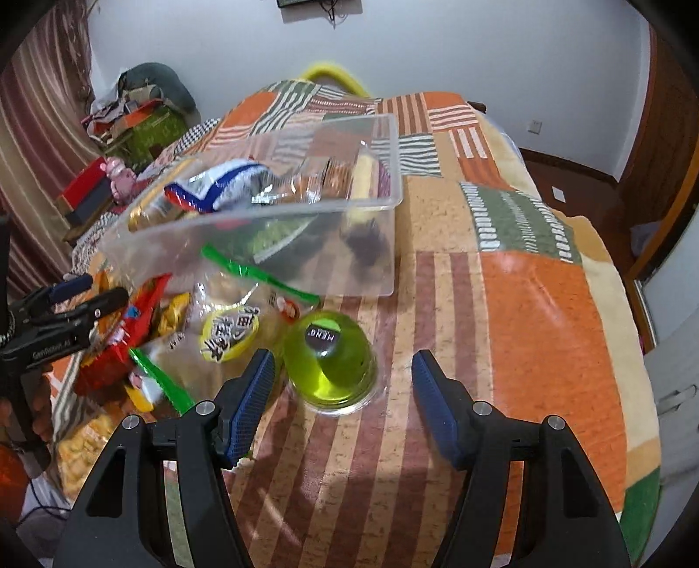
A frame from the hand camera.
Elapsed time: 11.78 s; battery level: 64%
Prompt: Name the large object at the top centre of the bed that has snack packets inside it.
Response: A clear plastic container

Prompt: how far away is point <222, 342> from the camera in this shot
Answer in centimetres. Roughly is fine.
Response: Depth: 12 centimetres.

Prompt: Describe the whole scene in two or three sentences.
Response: A black gripper with blue pads reaches over a bed covered in a patterned orange, green and cream cloth, with a round green item between its jaws. Snack packets lie to the left, and a clear plastic container holding more packets sits behind them. A pale wall, a curtain and a pile of belongings are in the background.

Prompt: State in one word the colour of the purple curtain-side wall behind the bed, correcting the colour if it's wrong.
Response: White

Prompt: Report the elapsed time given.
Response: 11.78 s

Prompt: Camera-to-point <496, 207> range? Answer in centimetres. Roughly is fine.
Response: Somewhere near 19 centimetres.

